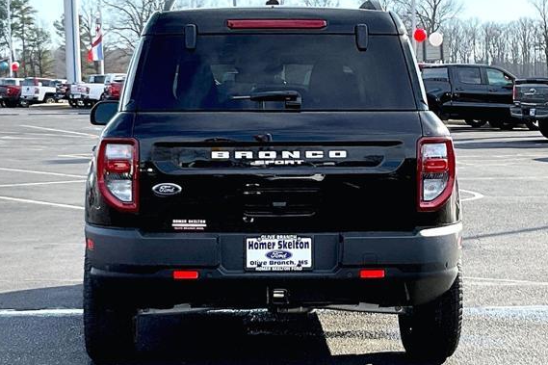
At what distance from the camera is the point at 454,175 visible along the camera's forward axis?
4.85 meters

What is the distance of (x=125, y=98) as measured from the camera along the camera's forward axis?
501 centimetres

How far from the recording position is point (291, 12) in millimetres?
5222

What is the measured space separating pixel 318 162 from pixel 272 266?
1.81 ft

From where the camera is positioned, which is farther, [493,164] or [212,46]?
[493,164]

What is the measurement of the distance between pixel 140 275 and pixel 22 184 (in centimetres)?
1113

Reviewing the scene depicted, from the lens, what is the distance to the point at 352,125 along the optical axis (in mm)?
4790

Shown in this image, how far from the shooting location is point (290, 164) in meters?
4.71

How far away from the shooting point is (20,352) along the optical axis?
18.9 ft

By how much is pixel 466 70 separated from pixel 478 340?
2417 cm

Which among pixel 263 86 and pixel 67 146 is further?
pixel 67 146

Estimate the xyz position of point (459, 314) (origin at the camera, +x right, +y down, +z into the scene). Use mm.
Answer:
(1001, 710, 5256)

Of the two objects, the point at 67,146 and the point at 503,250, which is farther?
the point at 67,146

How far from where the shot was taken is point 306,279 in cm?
474

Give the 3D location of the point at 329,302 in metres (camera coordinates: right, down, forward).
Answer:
(0.28, 0.60, 4.83)

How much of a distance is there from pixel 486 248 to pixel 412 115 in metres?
4.75

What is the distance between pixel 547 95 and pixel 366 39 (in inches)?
740

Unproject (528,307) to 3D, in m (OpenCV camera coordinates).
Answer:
(1.79, 0.88, 6.85)

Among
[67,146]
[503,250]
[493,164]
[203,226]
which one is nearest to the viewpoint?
[203,226]

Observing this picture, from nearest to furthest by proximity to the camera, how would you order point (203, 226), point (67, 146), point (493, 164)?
point (203, 226)
point (493, 164)
point (67, 146)

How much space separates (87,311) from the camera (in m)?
5.17

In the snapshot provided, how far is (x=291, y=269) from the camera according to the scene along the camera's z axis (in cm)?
474

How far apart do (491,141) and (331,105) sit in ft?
66.3
